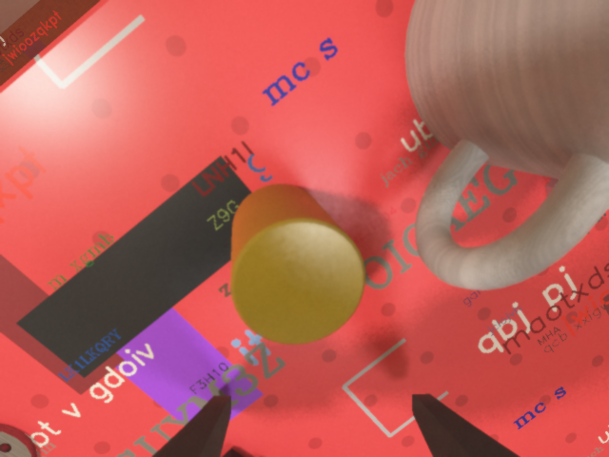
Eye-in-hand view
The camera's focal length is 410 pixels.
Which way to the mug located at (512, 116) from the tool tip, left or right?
right
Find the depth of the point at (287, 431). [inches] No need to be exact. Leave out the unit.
6
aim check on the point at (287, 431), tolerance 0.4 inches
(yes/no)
no
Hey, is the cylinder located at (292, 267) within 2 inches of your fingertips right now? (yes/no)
no
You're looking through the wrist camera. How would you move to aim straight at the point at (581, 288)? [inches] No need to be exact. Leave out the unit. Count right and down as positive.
4, -2
